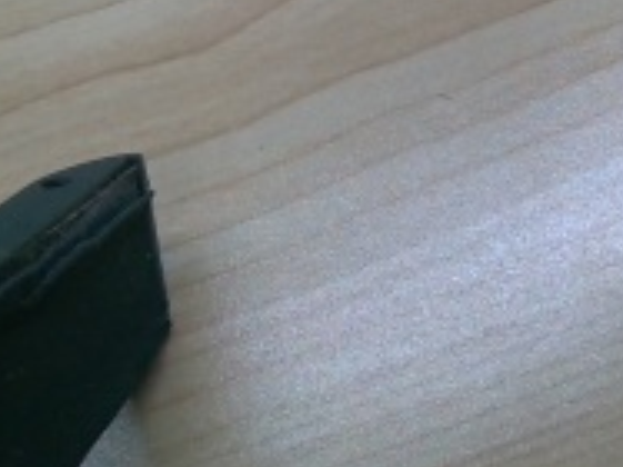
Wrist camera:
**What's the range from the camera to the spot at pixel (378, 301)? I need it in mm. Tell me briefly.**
Depth: 100 mm.

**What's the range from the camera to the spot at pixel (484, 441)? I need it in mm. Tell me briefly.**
Depth: 92 mm.

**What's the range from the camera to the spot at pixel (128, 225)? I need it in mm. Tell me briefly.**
Depth: 84 mm.

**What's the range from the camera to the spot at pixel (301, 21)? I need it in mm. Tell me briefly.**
Depth: 118 mm.

